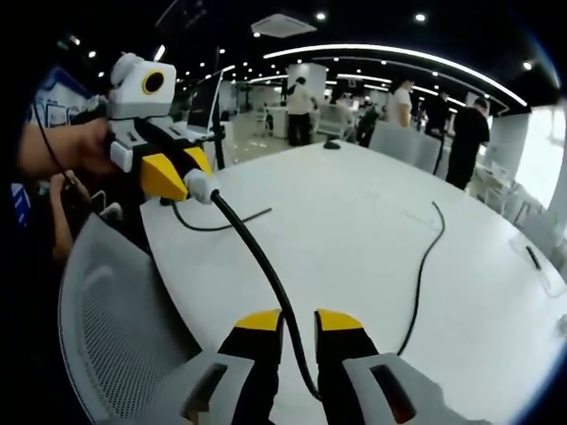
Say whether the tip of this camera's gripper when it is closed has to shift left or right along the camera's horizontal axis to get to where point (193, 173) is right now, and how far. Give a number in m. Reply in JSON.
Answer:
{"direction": "left", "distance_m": 0.078}

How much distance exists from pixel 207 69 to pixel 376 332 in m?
6.101

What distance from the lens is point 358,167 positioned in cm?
74.5

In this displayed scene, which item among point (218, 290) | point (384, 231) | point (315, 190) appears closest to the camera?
point (218, 290)

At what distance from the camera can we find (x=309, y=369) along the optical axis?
0.590 ft

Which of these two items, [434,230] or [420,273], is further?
[434,230]

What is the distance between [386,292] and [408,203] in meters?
0.382

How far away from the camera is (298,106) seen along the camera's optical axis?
308.3 cm

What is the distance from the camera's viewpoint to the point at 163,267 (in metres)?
0.291

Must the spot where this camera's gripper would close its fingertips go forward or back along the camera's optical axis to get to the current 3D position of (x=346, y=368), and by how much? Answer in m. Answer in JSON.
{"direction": "back", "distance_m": 0.079}

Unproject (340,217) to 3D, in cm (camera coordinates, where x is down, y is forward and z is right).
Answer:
(-0.7, 44.7, 11.9)

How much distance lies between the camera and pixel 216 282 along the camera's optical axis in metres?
0.284

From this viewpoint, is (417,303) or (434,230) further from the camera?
(434,230)

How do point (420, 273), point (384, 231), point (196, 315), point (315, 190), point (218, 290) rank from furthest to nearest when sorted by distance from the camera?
1. point (315, 190)
2. point (384, 231)
3. point (420, 273)
4. point (218, 290)
5. point (196, 315)

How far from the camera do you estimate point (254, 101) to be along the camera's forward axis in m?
4.753

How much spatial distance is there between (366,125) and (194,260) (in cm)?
274.5

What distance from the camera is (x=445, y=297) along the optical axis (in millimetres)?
251

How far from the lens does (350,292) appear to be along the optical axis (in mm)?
280

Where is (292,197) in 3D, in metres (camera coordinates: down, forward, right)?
(-0.060, 0.509, 0.002)

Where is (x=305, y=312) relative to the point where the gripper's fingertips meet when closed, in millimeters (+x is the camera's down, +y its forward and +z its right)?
(74, 125, 15)

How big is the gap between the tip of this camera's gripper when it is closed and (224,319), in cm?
16.9

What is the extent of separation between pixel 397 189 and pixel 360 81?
337.3 centimetres

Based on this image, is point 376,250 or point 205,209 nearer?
point 376,250

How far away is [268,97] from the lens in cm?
476.9

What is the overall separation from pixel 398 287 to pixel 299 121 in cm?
360.9

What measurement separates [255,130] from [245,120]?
574mm

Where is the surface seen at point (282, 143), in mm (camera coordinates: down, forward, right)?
(-1588, 3683, -203)
